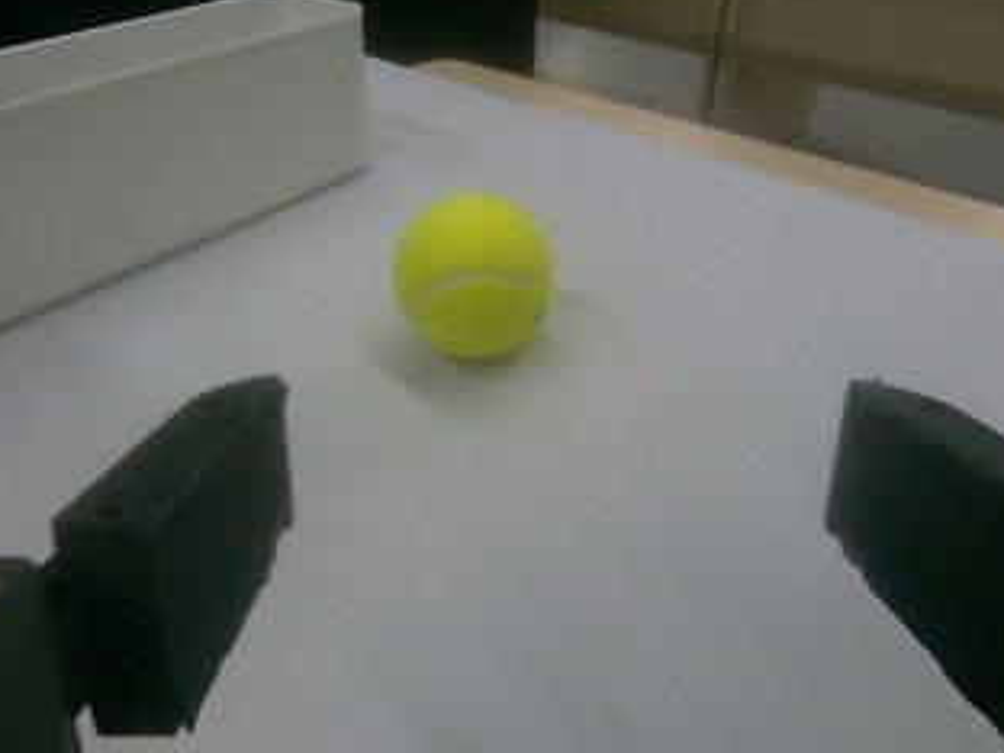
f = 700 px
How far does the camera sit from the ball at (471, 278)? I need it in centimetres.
26.2 cm or so.

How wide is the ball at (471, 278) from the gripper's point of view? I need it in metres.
Approximately 0.062 m.

